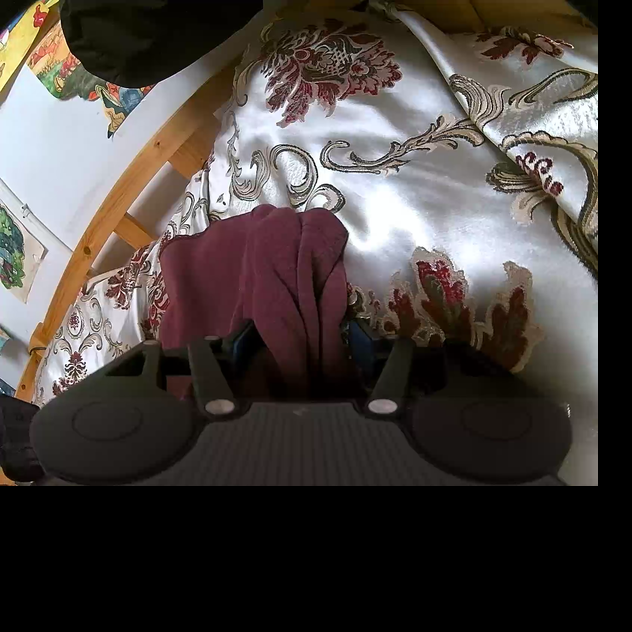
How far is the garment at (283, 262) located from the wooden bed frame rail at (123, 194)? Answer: 0.494m
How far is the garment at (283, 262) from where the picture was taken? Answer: Its depth is about 0.129m.
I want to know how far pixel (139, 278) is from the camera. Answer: 0.434m, roughly.
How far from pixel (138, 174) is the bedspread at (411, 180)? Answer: 0.498m or so.
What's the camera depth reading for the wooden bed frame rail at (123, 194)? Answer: 0.456m, roughly.
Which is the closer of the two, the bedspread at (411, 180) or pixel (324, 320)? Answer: pixel (324, 320)
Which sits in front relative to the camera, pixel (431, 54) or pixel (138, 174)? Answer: Going with pixel (431, 54).
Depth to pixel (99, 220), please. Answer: The camera is 0.462m from pixel (99, 220).
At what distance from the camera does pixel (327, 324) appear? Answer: 0.117m or so.
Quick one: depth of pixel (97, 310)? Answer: I'd estimate 0.479m.
